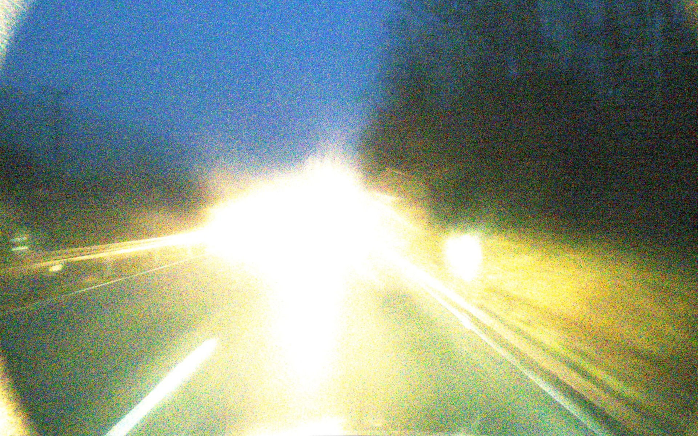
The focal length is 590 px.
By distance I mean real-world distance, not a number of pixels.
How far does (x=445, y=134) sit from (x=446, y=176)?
2276 millimetres

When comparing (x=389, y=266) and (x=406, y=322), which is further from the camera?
(x=389, y=266)

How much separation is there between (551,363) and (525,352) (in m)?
0.77

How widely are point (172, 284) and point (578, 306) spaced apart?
8.18 meters

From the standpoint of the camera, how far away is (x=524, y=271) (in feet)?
37.4

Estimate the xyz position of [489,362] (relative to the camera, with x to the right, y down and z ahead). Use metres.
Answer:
(1.43, 1.50, 6.24)

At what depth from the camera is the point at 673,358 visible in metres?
5.67

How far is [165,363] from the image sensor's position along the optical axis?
19.7ft

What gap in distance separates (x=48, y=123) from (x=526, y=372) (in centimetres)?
2160

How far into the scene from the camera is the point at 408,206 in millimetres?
50571

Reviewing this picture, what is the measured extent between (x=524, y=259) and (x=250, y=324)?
661 cm

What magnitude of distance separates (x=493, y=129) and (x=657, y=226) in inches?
489

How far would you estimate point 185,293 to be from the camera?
36.1 ft

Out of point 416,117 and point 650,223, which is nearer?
point 650,223

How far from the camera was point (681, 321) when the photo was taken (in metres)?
6.23

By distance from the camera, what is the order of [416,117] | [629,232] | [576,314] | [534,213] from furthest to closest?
[416,117]
[534,213]
[629,232]
[576,314]

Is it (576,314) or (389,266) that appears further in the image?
(389,266)

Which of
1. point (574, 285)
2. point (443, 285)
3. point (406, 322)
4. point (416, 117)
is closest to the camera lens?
point (406, 322)

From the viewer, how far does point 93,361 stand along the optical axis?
614 cm

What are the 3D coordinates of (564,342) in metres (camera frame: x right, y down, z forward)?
(2.35, 1.37, 6.58)

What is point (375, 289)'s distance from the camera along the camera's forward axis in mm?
12359

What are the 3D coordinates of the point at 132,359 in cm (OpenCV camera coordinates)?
(-236, 146, 623)

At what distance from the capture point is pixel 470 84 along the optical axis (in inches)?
998
